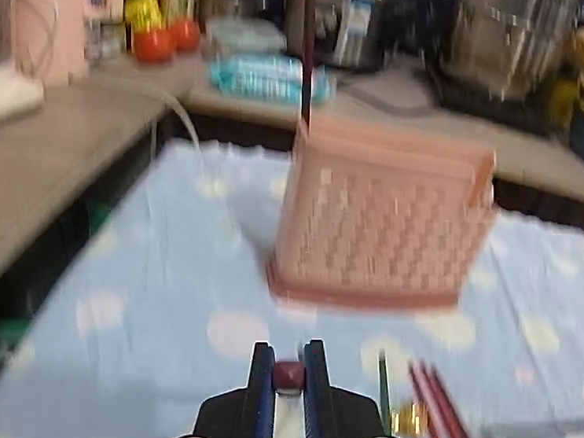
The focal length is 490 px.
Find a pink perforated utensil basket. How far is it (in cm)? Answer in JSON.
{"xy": [389, 214], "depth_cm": 37.8}
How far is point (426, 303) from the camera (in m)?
0.436
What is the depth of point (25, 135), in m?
0.500
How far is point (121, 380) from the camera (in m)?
0.313
